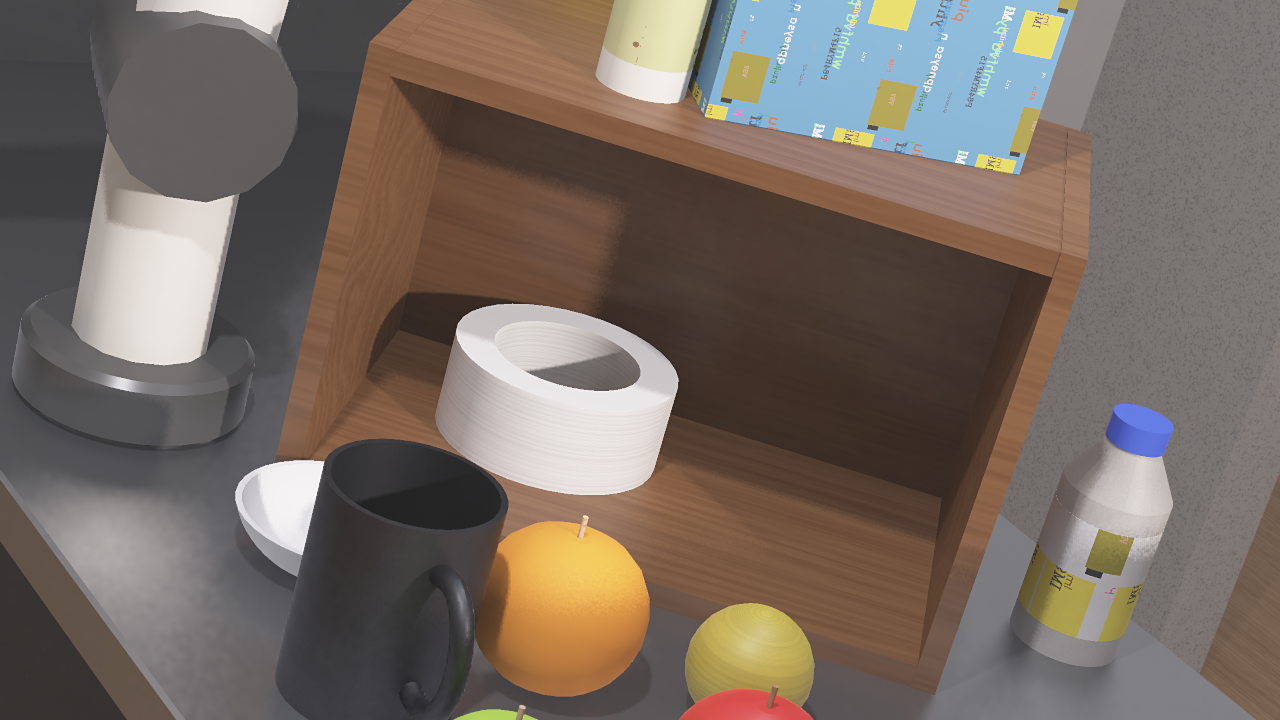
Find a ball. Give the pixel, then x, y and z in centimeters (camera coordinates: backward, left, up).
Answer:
(750, 654), at (-113.0, -4.7, -12.6)

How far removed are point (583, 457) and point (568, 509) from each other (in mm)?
27

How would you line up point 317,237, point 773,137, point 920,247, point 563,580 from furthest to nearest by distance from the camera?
point 317,237 > point 920,247 > point 773,137 > point 563,580

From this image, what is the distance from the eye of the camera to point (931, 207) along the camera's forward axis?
1.160 meters

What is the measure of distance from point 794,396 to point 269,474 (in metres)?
0.316

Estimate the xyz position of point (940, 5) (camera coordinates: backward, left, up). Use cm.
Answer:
(-118.8, -13.5, 16.0)

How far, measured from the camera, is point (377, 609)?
105.6 cm

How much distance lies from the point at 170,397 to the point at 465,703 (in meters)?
0.229

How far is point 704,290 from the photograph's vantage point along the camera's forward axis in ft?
4.556

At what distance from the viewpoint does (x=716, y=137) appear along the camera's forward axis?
1172mm

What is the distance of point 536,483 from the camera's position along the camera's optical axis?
1.298m

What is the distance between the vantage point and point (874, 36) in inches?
46.82

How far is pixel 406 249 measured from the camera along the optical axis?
53.87 inches

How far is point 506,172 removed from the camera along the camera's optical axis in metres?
1.383

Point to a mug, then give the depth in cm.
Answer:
(390, 583), 105.1 cm

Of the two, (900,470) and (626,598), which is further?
(900,470)

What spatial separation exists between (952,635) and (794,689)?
11.9cm

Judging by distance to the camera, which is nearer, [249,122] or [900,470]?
[249,122]

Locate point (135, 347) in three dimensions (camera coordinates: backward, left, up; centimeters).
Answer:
(-125.5, 24.0, 0.6)
